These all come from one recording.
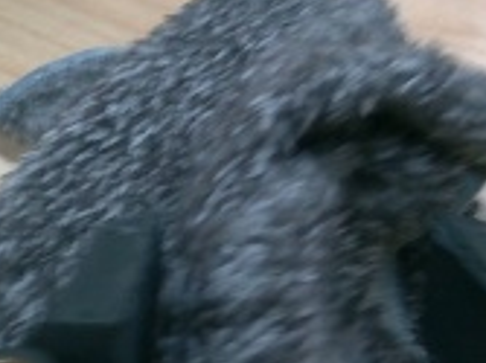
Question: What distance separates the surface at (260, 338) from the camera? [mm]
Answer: 81

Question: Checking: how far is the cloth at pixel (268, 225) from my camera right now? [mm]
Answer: 88

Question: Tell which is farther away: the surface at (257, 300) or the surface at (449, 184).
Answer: surface at (449, 184)

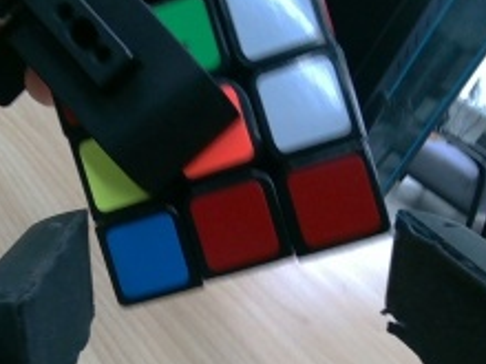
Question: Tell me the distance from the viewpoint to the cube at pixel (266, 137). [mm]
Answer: 77

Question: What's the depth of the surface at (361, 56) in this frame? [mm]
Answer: 1356

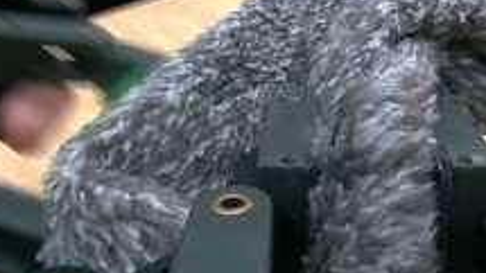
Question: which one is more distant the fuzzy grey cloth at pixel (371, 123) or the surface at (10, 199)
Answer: surface at (10, 199)

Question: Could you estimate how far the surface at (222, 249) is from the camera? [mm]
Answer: 62

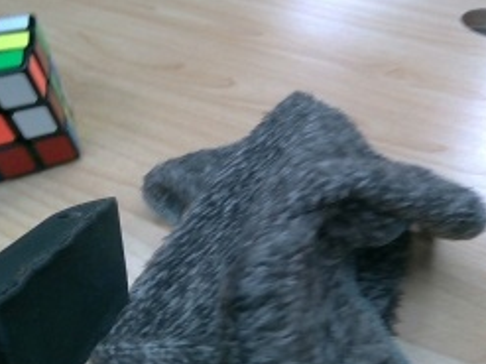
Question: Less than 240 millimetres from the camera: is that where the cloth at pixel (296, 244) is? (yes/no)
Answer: yes

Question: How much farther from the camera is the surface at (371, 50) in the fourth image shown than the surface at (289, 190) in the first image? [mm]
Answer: 199

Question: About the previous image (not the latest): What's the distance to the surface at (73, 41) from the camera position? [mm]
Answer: 163

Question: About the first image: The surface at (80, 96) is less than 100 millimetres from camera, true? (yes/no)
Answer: no

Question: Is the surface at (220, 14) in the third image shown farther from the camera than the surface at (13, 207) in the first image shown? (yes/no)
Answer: yes

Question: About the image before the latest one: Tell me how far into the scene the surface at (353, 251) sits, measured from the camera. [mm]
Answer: 71

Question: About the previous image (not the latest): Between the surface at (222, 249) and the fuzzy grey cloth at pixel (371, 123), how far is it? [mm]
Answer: 31

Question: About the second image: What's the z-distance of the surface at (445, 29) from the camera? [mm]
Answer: 1654

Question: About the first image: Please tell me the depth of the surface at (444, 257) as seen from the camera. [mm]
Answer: 88

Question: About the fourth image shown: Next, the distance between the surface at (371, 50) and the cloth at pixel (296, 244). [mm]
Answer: 214

